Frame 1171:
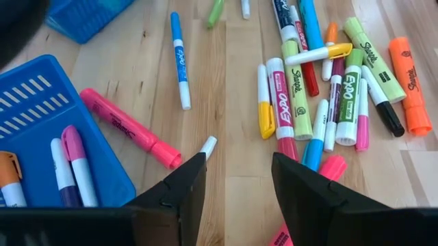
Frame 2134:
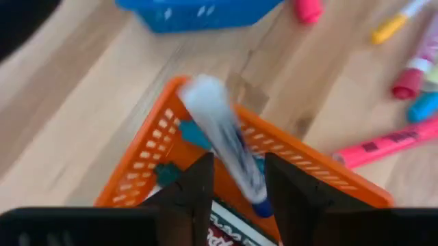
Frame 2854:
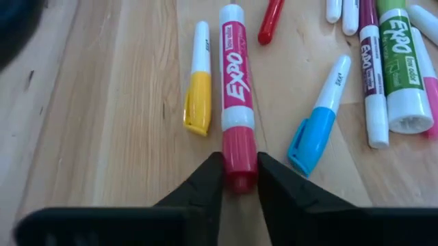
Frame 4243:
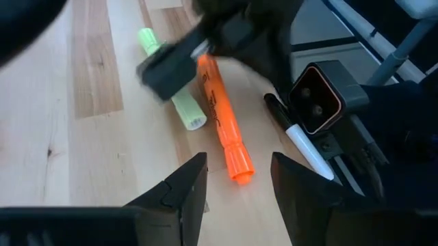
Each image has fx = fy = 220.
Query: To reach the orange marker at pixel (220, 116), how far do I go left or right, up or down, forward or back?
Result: 1.0 cm left, 0.1 cm up and 7.3 cm forward in the gripper frame.
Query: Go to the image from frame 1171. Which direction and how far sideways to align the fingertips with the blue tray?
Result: About 18.9 cm left, I think.
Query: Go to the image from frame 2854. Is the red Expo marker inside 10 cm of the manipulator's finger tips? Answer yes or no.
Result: Yes
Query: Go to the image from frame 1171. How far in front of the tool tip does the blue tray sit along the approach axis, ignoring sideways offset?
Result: 10.6 cm ahead.
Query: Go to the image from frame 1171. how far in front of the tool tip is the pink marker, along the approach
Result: Close to 9.6 cm.
